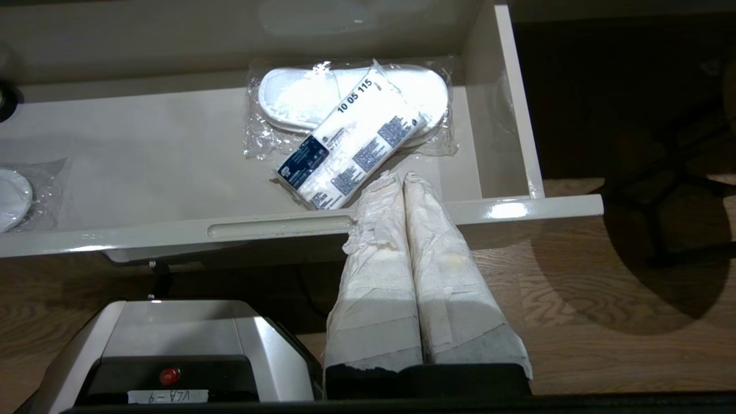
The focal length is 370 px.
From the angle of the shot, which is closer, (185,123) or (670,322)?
(185,123)

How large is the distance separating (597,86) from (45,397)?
1368 mm

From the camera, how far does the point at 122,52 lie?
20.24 inches

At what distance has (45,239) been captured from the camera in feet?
1.001

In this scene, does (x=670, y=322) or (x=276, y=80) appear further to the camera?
(x=670, y=322)

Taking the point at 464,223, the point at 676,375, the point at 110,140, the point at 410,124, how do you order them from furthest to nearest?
1. the point at 676,375
2. the point at 110,140
3. the point at 410,124
4. the point at 464,223

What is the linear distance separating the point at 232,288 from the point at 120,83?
49.8 centimetres

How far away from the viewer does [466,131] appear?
1.823 ft

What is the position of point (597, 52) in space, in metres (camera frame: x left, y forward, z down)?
(-0.633, 1.023, -0.441)

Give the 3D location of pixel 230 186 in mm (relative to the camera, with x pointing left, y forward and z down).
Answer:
(204, 540, -35)

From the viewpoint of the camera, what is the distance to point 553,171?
95.0cm

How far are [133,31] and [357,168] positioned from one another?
0.341 metres

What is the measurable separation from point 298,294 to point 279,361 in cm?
27.1

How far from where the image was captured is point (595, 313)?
881 millimetres

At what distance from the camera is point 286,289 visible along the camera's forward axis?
88.6 cm

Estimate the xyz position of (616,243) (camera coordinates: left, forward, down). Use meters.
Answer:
(-0.613, 0.919, 0.082)

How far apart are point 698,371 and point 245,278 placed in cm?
109.3

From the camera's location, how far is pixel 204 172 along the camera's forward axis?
0.545m

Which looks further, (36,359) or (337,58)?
(36,359)

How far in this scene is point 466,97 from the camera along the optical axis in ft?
1.850

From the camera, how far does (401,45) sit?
1.788 feet

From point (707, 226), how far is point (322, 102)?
1.045m

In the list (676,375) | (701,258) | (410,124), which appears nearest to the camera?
(410,124)
